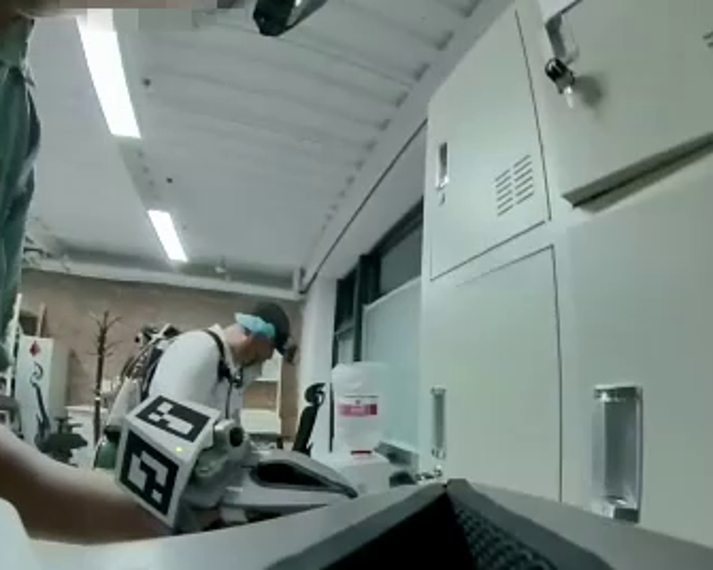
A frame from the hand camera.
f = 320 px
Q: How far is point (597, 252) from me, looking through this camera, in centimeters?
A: The depth is 22.9 cm.
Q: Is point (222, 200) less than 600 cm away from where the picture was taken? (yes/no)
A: Yes.
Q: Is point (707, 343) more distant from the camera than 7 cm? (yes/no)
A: Yes.
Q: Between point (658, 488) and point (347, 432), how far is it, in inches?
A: Estimated: 61.8 in.
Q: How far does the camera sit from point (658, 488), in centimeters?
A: I'd say 12.9 cm.
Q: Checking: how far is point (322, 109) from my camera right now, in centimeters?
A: It's about 203.3 cm away.
